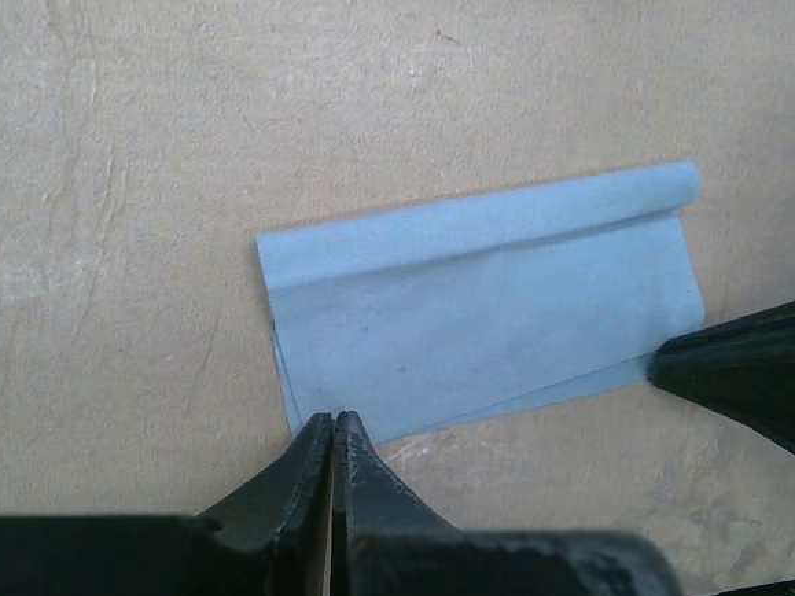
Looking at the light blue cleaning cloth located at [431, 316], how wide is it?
6.6 cm.
